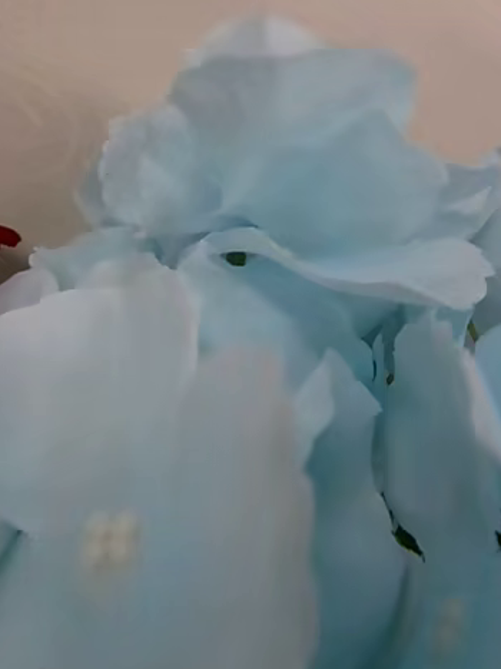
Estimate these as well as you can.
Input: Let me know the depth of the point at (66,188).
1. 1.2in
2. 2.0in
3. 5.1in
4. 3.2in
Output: 3.
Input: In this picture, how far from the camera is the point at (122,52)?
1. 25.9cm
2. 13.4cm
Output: 2.
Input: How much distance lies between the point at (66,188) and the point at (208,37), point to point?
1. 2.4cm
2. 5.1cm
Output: 2.
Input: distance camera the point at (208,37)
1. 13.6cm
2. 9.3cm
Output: 1.
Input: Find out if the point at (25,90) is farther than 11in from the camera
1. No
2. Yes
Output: 1.
